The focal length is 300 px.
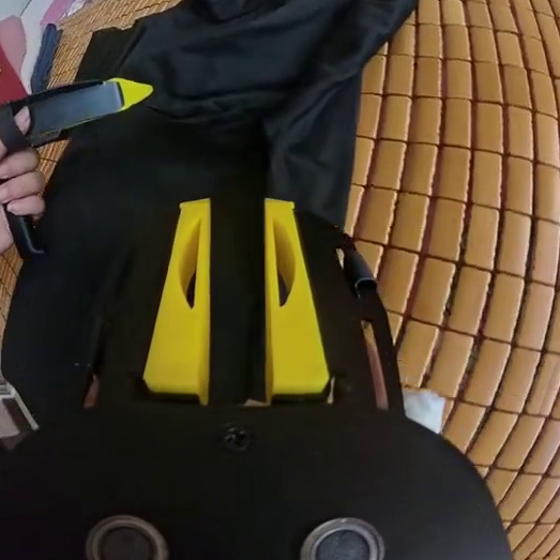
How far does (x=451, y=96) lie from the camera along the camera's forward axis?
0.185 m

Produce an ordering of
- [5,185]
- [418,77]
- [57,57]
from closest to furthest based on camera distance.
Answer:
[5,185]
[418,77]
[57,57]

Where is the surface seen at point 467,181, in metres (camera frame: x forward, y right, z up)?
(0.182, 0.133, 0.060)

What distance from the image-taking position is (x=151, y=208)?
0.893 feet

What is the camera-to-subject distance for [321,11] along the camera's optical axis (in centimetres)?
21.0

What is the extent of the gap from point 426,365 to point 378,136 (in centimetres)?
16.6

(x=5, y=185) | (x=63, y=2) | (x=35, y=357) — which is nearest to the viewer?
(x=5, y=185)

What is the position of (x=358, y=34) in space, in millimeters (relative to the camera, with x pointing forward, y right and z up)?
(198, 77, 204)

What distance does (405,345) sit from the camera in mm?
189

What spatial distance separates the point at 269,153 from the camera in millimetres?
230

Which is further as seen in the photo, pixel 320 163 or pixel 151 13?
pixel 151 13

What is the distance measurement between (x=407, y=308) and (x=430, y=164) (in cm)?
10.2

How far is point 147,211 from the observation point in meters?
0.274

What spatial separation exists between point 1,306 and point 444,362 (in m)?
0.631

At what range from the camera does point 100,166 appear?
30.5cm

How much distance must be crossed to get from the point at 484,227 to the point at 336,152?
0.120 meters

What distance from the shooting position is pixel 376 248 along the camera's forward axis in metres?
0.204

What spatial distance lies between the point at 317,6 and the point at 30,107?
0.895 feet

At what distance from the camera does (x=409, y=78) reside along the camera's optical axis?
0.647 feet

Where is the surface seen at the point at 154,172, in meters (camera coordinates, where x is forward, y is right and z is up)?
(0.275, -0.129, 0.107)

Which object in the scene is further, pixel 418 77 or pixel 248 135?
pixel 248 135

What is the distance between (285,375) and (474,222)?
179 millimetres
